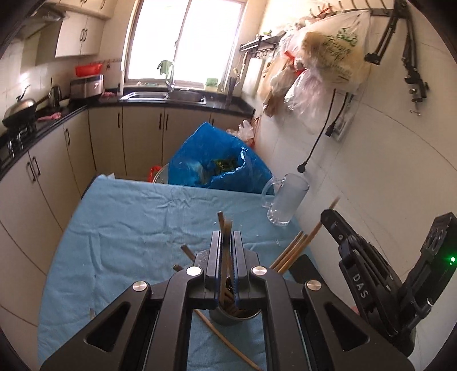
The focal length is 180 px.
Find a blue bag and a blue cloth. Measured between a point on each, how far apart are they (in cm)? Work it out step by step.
Blue bag: at (192, 166), depth ≈ 76.8 cm
Blue cloth: at (126, 232), depth ≈ 38.0 cm
Difference across the image ≈ 23.5 cm
Depth difference = 76.8 − 38.0 = 38.8 cm
Straight-line distance = √(difference across the image² + depth difference²) = √(23.5² + 38.8²) = 45.4 cm
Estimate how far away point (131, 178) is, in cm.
154.7
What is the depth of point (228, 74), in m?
1.554
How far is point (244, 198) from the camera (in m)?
0.596
